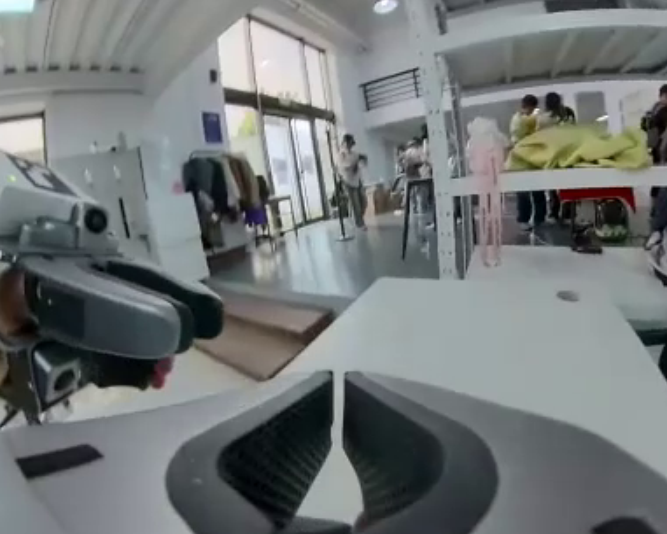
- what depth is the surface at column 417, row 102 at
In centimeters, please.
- 597.9 centimeters
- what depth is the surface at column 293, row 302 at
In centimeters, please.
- 226.0 centimeters
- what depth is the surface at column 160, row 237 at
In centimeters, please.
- 255.5 centimeters
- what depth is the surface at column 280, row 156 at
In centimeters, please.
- 504.1 centimeters
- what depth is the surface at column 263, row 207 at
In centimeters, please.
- 408.3 centimeters
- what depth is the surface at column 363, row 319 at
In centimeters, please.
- 61.5 centimeters
